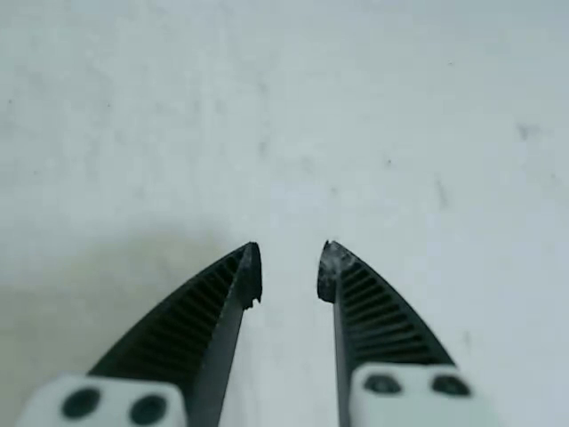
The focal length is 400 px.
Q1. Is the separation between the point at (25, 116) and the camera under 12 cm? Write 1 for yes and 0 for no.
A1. 0

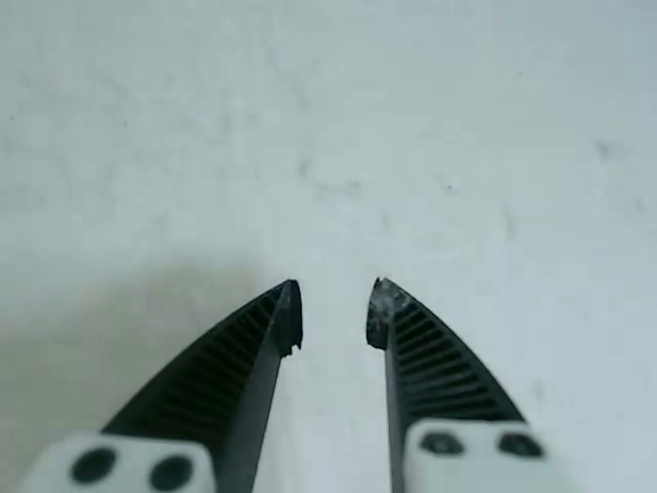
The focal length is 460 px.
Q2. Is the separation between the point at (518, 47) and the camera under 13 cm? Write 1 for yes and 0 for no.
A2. 0

